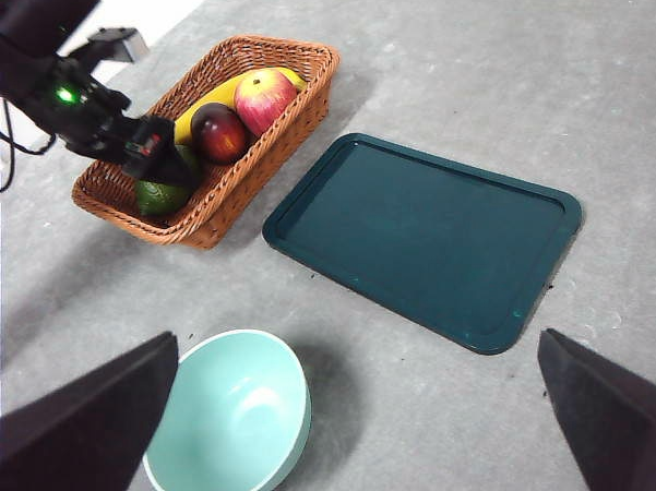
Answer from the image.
Looking at the dark green tray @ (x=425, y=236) and the avocado, the one closer to the robot's fingers is the dark green tray.
